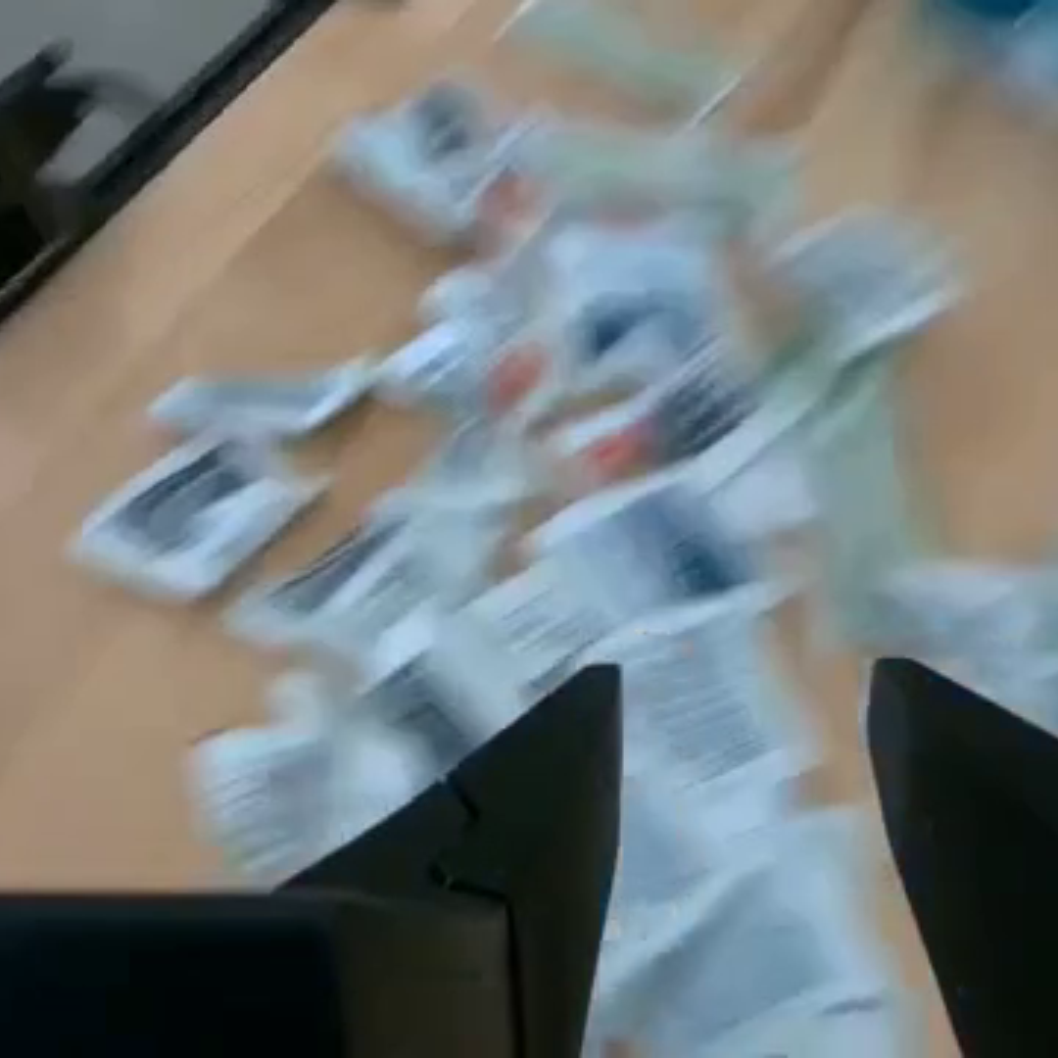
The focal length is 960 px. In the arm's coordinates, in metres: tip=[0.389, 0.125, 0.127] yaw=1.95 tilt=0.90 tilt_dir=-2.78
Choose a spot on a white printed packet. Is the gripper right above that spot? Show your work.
White printed packet: pixel (871, 274)
Spot straight below the gripper: (687, 895)
Gap right in the image ~ 0.060 m
Gap up in the image ~ 0.185 m
Image right, in the arm's axes = (cos(yaw), sin(yaw)) = (cos(1.95), sin(1.95)) = (-0.370, 0.929)
Image up, in the arm's axes = (-sin(yaw), cos(yaw)) = (-0.929, -0.370)
Move = gap right * image right + gap up * image up = 0.060 * (-0.370, 0.929) + 0.185 * (-0.929, -0.370) = (-0.194, -0.013) m
New position = tip + move = (0.389, 0.125) + (-0.194, -0.013) = (0.195, 0.112) m
Distance to move = sqrt((-0.194)**2 + (-0.013)**2) = 0.194 m
Lined up (within 0.02 m)? 0.194 >= 0.02, so no
